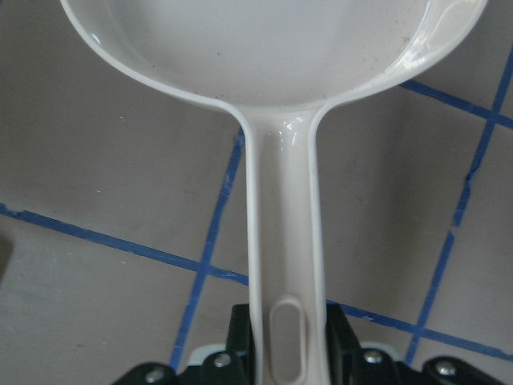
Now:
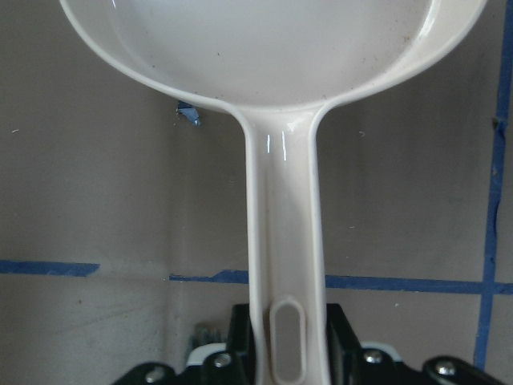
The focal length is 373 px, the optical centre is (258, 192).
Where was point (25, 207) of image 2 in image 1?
out of view
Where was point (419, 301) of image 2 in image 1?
[183, 274]
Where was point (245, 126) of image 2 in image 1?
moved
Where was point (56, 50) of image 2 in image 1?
out of view
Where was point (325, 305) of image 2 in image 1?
on the gripper
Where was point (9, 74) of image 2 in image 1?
out of view
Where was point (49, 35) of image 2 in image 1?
out of view
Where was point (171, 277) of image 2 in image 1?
out of view
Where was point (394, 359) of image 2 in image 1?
on the gripper
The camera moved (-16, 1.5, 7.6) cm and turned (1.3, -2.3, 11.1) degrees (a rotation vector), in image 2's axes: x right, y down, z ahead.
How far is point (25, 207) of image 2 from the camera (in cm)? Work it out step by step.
In image 1: out of view, so can't triangulate
Depth ≈ 26.0 cm
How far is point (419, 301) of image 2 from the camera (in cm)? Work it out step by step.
In image 1: (183, 274)
Lens distortion: small
Corrected for the turn = (183, 274) rotated by (-1.3, 2.3, -11.1) degrees = (216, 294)
Parallax in x = 216 - 419 = -203 px
Pixels from centre = 216 - 258 = -42 px
Depth = (focal length * move right - pixels from centre * move ahead) / parallax = (373 * (-16) - (-42) * 7.6) / (-203) = (-5968 - (-319.2)) / (-203) = -5648.8 / (-203) = 27.8 cm
